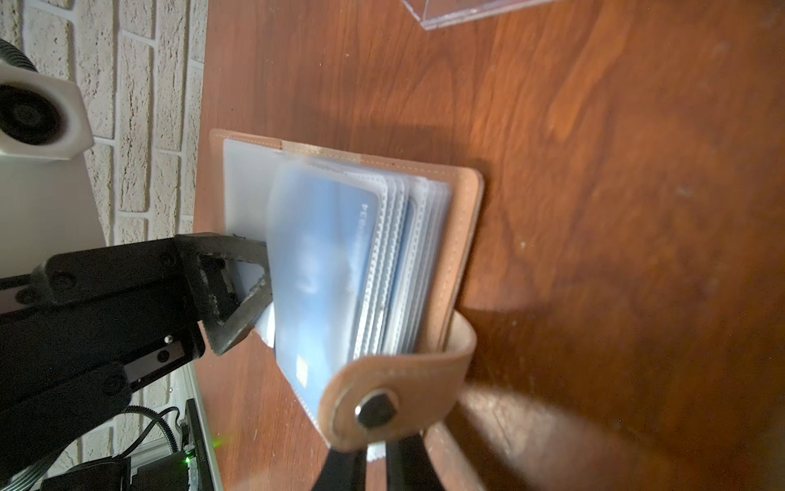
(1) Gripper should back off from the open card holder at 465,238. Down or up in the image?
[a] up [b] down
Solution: [b]
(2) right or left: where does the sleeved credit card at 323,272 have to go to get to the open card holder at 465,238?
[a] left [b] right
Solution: [b]
